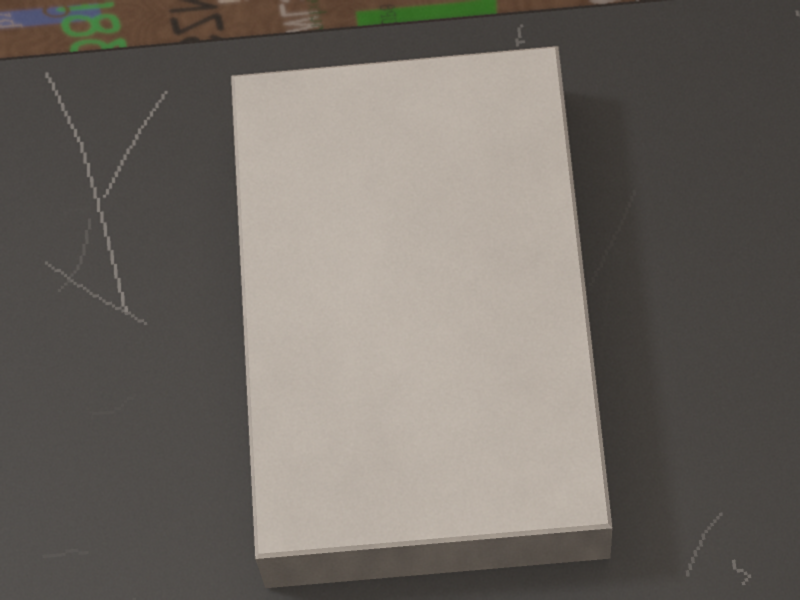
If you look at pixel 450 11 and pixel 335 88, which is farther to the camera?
pixel 450 11

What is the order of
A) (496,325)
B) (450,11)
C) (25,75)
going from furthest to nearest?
(450,11)
(25,75)
(496,325)

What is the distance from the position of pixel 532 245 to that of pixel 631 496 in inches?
2.28

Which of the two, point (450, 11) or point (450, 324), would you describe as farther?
point (450, 11)

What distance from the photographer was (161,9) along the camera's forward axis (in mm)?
1042

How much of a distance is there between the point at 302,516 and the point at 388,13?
0.565 m

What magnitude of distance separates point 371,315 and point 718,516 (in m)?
0.085

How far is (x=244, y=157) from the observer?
0.553 metres

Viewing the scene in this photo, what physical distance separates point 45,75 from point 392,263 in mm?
105

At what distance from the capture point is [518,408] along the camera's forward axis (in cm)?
52.5

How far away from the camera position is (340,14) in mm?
1056

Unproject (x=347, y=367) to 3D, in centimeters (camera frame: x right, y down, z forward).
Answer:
(-1.1, 1.4, 53.1)

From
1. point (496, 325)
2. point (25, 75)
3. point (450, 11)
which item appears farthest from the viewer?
point (450, 11)

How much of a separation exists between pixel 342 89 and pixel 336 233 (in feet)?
0.117

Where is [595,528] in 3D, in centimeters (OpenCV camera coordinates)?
(4.0, 4.7, 51.4)

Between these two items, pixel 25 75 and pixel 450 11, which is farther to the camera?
pixel 450 11

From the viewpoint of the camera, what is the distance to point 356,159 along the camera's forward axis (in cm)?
55.1

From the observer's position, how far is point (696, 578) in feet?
1.737

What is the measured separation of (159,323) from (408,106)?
7.4cm

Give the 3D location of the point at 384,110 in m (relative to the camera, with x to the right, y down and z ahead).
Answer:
(-0.003, -0.042, 0.556)

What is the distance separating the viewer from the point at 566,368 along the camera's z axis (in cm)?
52.8

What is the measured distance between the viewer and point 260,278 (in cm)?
54.0

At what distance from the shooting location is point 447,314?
0.534 meters
